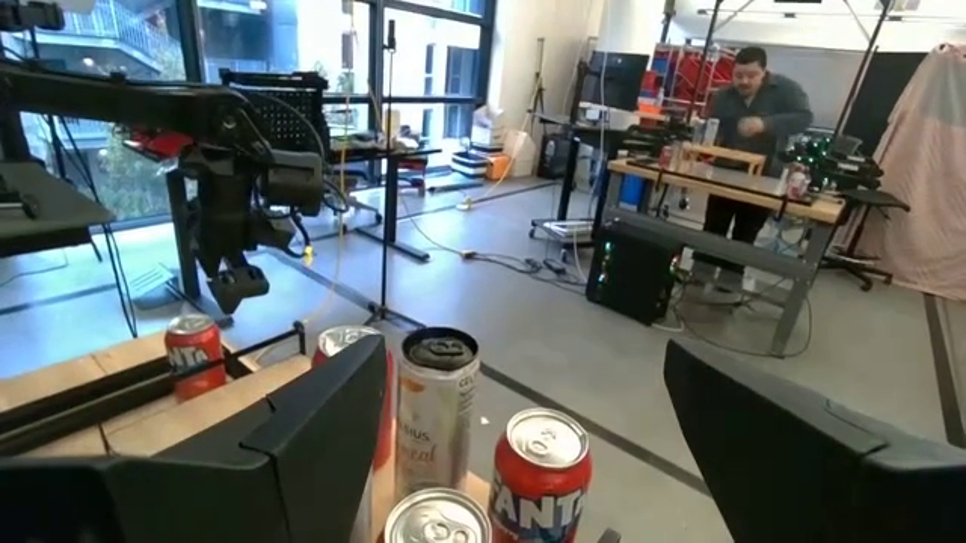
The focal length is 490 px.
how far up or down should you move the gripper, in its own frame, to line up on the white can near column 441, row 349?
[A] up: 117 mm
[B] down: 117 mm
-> B
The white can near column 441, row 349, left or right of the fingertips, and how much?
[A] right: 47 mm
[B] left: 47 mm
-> B
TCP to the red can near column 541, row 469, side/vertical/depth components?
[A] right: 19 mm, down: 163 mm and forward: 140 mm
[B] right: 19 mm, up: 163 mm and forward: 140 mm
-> A
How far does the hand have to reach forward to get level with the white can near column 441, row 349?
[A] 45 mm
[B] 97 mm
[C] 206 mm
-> C
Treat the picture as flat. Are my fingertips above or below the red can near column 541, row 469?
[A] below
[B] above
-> B
